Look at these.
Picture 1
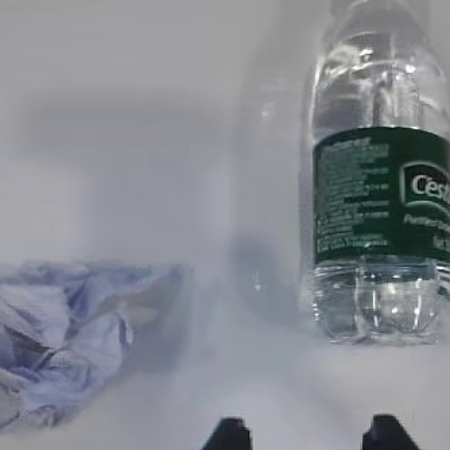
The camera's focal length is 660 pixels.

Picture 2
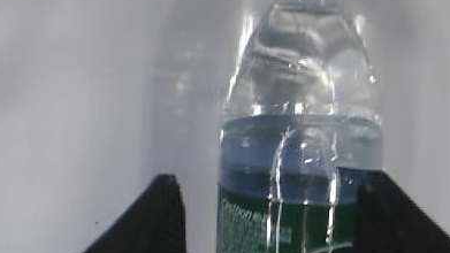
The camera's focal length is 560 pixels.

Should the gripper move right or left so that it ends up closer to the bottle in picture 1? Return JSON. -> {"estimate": "right"}
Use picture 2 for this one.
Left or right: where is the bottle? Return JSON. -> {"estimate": "right"}
